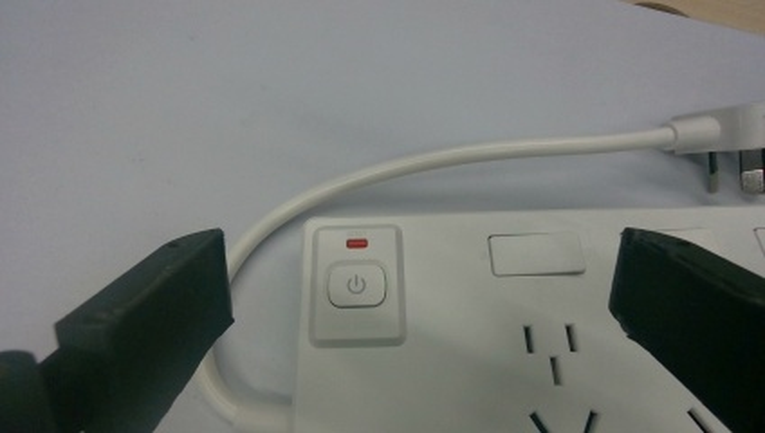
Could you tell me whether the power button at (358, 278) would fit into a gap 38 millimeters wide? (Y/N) Y
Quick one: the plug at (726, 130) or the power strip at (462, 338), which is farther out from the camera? plug
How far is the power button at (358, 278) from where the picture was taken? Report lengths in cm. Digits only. 12.3
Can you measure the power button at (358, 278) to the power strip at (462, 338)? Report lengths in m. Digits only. 0.036
